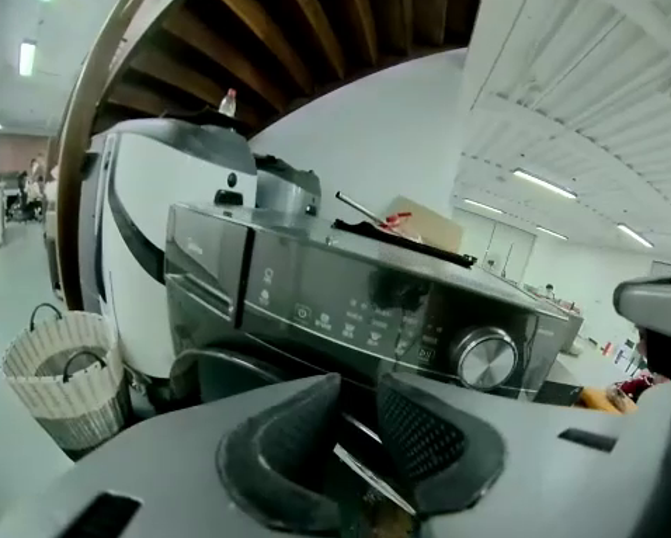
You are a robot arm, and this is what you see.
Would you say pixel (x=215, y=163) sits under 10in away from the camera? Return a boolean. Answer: false
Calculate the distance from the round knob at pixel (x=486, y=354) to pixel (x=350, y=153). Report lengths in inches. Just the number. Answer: 64.5
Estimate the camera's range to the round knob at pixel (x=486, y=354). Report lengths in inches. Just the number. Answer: 6.4
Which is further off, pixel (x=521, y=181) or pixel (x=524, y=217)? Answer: pixel (x=524, y=217)
